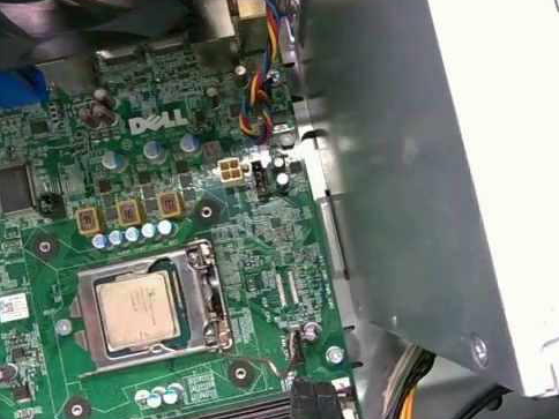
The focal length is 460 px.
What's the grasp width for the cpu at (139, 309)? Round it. about 3 centimetres
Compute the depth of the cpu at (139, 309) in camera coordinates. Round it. about 20 centimetres
